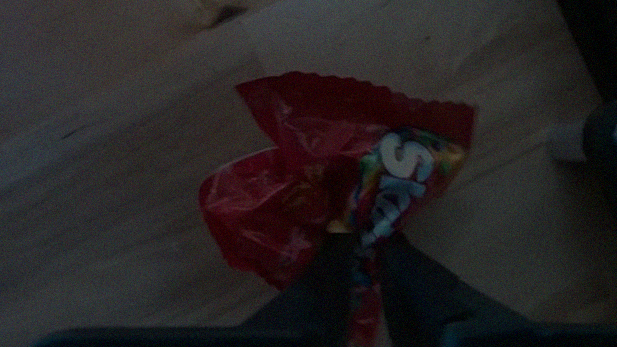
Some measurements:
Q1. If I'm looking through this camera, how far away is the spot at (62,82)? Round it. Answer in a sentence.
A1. The range from the camera to the spot at (62,82) is 11 cm.

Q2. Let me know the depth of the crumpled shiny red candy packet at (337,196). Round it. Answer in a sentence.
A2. The crumpled shiny red candy packet at (337,196) lies at roughly 10 cm from the camera.

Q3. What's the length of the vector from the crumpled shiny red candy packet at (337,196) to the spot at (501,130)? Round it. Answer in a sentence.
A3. The actual distance between the crumpled shiny red candy packet at (337,196) and the spot at (501,130) is close to 6 cm.

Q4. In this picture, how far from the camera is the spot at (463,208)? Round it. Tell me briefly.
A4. The camera depth at the spot at (463,208) is 11 cm.

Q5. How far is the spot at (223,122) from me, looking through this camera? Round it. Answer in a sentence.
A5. Looking through the camera, the spot at (223,122) is about 11 cm away.

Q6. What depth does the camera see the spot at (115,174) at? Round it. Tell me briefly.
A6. The spot at (115,174) sits 11 cm from the camera.

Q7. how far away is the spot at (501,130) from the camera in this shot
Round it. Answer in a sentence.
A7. Seen from the camera, the spot at (501,130) lies at a depth of 11 cm.

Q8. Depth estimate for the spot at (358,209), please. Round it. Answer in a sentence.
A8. Along the camera's viewing axis, the spot at (358,209) is 9 cm out.

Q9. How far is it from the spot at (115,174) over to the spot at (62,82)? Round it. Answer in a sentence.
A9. Measured point to point, the spot at (115,174) and the spot at (62,82) are 3 cm apart.

